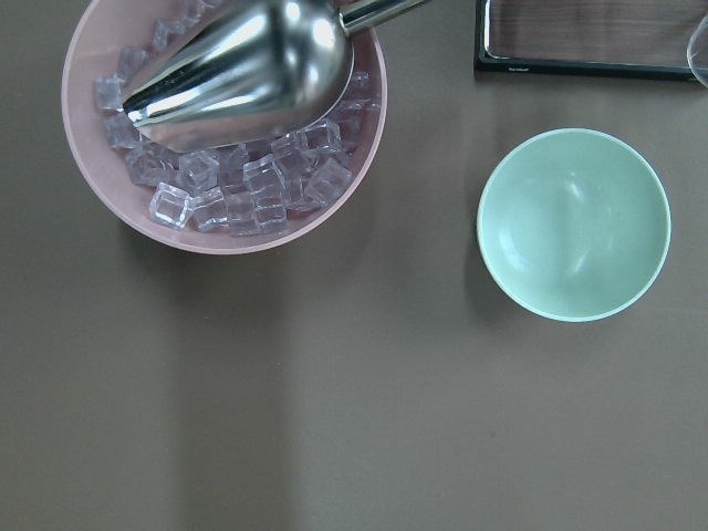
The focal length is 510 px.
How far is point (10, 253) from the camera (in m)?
0.40
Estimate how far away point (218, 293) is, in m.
0.40
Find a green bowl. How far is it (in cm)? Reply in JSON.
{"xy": [573, 222], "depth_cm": 39.7}
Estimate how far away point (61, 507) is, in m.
0.40
